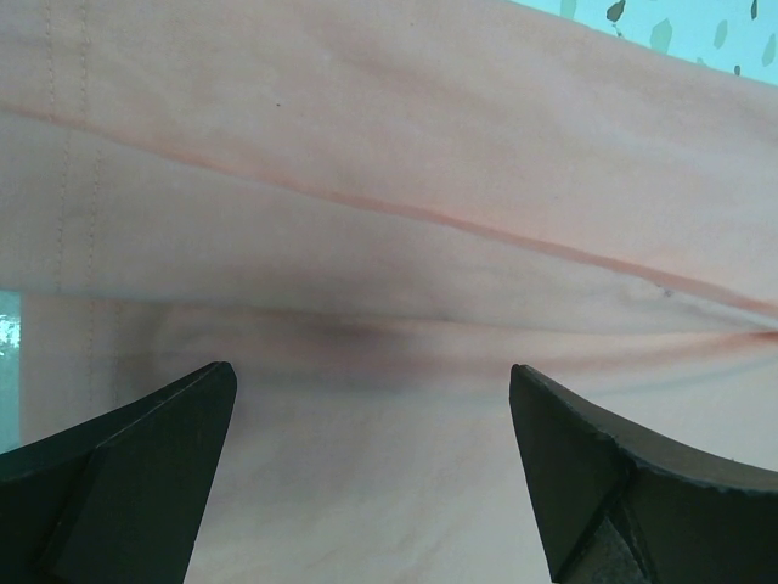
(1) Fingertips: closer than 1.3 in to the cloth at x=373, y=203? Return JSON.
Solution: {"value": false}
